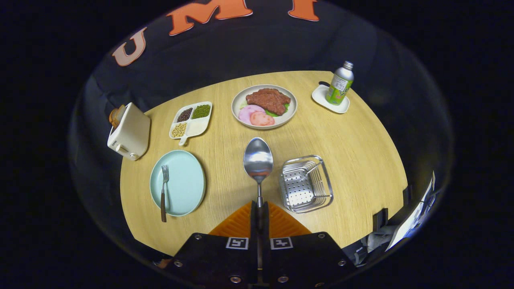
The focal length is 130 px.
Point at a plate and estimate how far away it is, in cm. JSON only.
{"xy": [182, 180], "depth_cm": 30.9}
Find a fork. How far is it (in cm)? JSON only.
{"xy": [164, 192], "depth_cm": 27.5}
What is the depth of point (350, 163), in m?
0.28
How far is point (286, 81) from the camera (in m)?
0.45
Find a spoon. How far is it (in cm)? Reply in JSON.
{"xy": [258, 162], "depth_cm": 15.3}
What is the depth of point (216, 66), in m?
0.47
